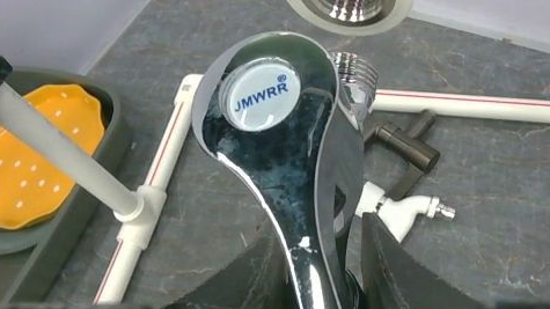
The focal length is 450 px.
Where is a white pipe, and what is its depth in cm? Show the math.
Location: (8, 110)
Endpoints: (55, 164), (73, 143)
Apparent size = sqrt((73 - 55)**2 + (164 - 143)**2) = 28 px
Physical size ~ 2.2 cm
Distance = focal length * physical size / apparent size = 450 * 2.2 / 28 = 35.4 cm
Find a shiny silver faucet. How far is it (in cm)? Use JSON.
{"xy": [273, 116], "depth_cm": 8.1}
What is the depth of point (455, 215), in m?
0.481
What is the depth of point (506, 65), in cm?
56.7
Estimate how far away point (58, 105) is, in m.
0.584
